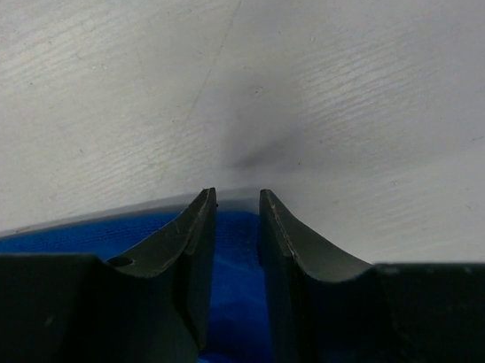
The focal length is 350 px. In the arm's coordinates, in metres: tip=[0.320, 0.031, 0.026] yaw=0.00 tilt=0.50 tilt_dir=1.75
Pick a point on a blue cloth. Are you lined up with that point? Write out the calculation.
Blue cloth: at (238, 335)
Going straight down, the gripper lands at: (241, 179)
Error right in the picture ≈ -0.002 m
Error up in the picture ≈ -0.097 m
Picture right, in the arm's axes = (cos(yaw), sin(yaw)) = (cos(0.00), sin(0.00)) = (1.000, 0.000)
Picture up, in the arm's axes = (-sin(yaw), cos(yaw)) = (0.000, 1.000)
Move = error right · picture right + error up · picture up = -0.002 · (1.000, 0.000) + (-0.097) · (0.000, 1.000) = (-0.002, -0.097) m
New position = tip + move = (0.320, 0.031) + (-0.002, -0.097) = (0.318, -0.066) m
Length of the move = √((-0.002)² + (-0.097)²) = 0.097 m
Lined up (within 0.02 m)? 0.097 ≥ 0.02, so no
